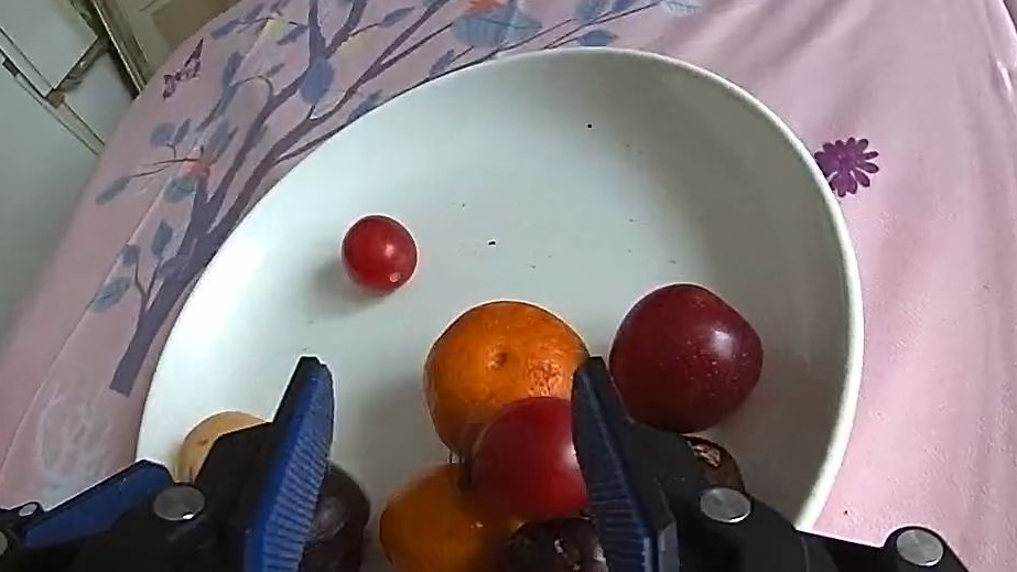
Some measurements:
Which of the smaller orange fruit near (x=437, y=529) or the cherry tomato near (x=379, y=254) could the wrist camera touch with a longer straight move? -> the cherry tomato
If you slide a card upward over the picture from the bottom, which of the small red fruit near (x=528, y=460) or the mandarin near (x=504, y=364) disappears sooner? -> the small red fruit
